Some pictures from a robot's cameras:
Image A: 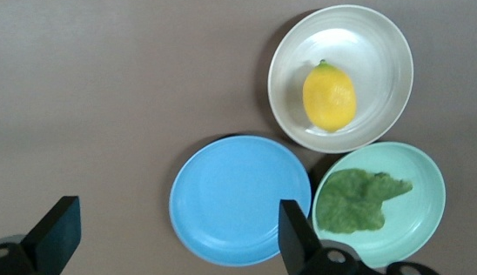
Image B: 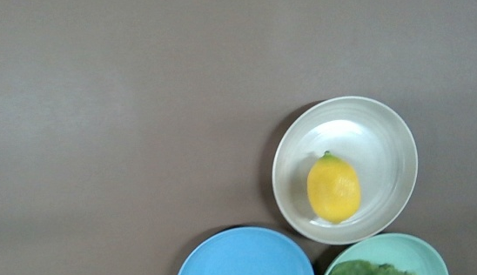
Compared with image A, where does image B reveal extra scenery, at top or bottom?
top
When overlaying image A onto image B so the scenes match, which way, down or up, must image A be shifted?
down
